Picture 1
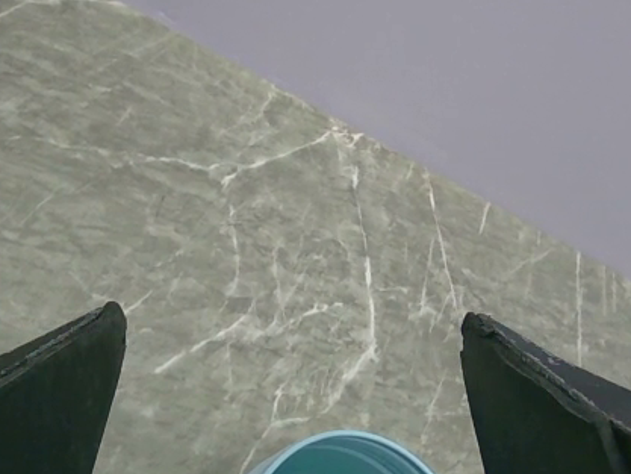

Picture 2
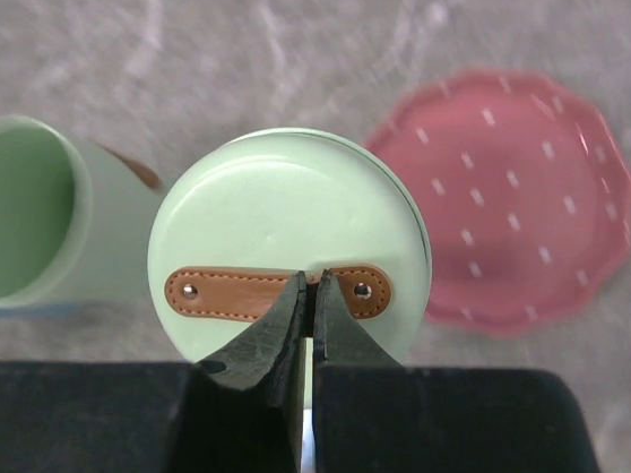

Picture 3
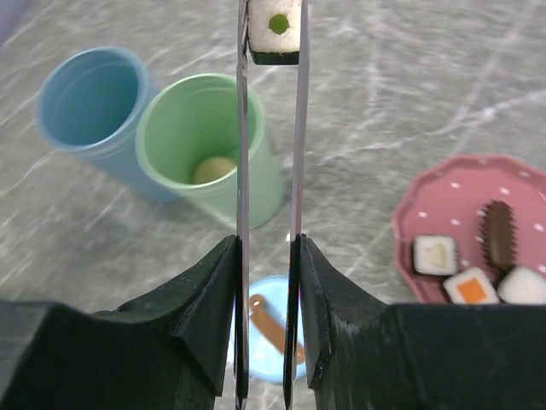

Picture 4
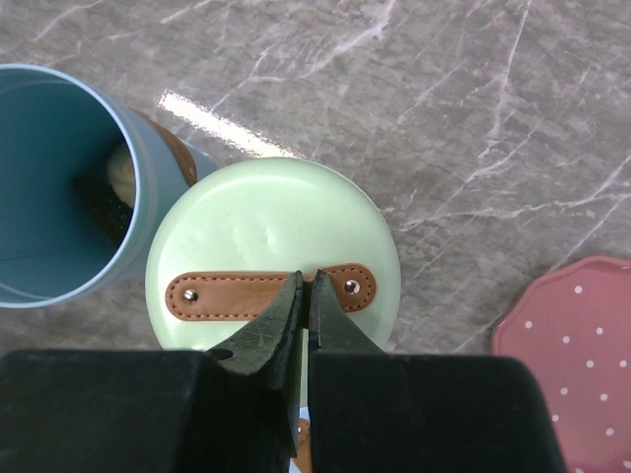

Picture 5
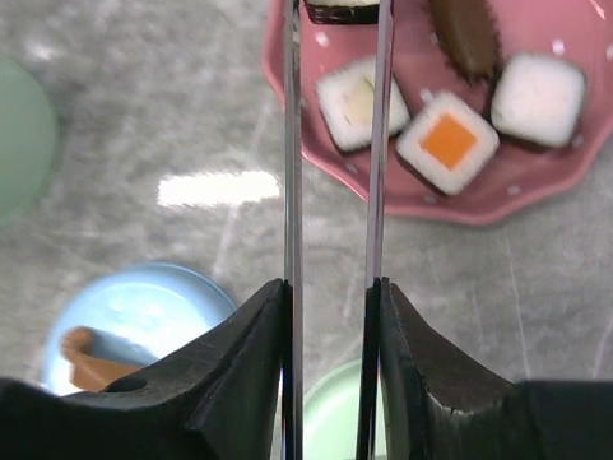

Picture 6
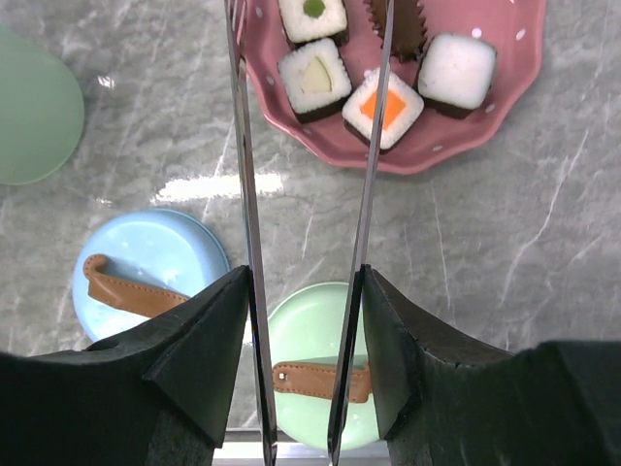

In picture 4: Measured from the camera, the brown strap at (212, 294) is 6 inches away.
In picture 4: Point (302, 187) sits 6 inches from the camera.
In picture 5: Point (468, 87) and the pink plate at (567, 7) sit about 3 inches from each other.
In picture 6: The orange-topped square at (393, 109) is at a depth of 9 inches.
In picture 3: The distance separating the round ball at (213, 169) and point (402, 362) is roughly 14 inches.
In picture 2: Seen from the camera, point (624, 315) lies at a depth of 12 inches.
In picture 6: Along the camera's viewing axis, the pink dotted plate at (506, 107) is 9 inches out.
